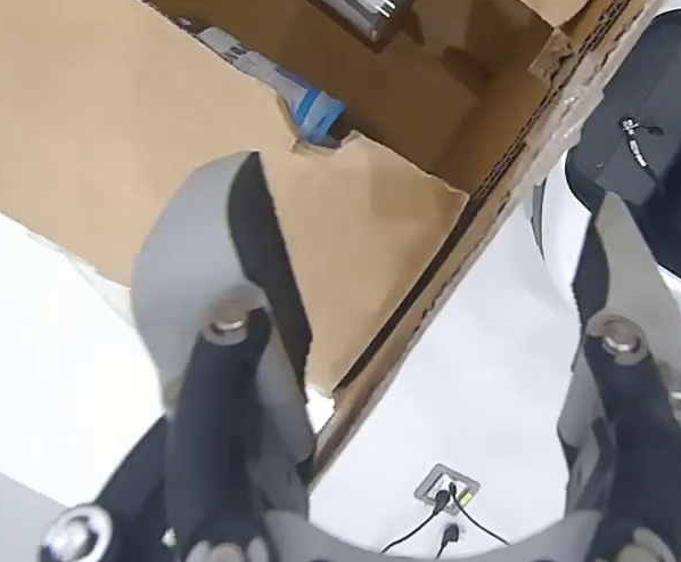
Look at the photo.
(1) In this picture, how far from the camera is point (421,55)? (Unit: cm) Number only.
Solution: 31.9
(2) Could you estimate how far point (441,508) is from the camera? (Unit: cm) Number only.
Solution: 128.9
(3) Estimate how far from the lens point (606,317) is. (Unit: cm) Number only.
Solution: 8.7
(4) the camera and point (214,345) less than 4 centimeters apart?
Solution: nope
